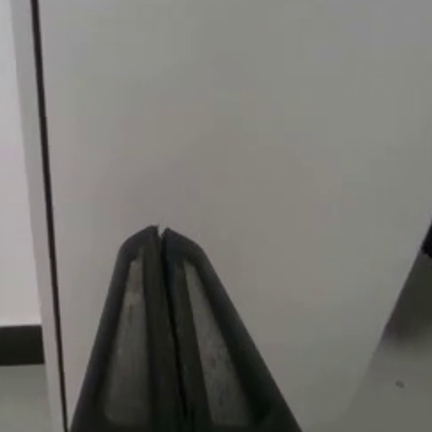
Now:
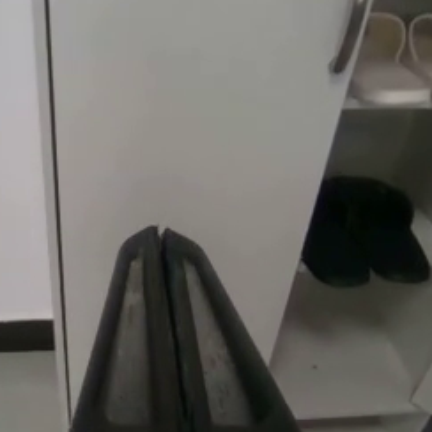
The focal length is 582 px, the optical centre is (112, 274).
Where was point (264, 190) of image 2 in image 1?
[392, 97]
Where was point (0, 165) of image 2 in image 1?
out of view
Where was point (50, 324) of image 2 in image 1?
[39, 331]
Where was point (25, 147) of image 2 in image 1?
[0, 84]
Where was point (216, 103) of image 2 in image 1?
out of view
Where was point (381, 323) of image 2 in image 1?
out of view
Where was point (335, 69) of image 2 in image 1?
out of view
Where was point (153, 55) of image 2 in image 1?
out of view
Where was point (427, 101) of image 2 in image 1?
out of view
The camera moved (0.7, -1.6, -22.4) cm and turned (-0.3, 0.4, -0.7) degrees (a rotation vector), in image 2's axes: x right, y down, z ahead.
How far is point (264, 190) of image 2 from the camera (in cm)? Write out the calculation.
Same point in image 1: (392, 97)
Lens distortion: small
With the camera's turn undone = (392, 97) rotated by (0.3, -0.4, 0.7) degrees = (390, 98)
Parallax in x = 390 - 264 = 126 px
Pixels from centre = 390 - 112 = 278 px
Depth = (focal length · move right - pixels from centre · move ahead) / parallax = (582 · 0.7 - 278 · (-22.4)) / 126 = (407.4 - (-6227.2)) / 126 = 6634.6 / 126 = 52.7 cm
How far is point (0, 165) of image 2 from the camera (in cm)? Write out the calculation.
Same point in image 1: out of view, so can't triangulate
Depth ≈ 79.0 cm
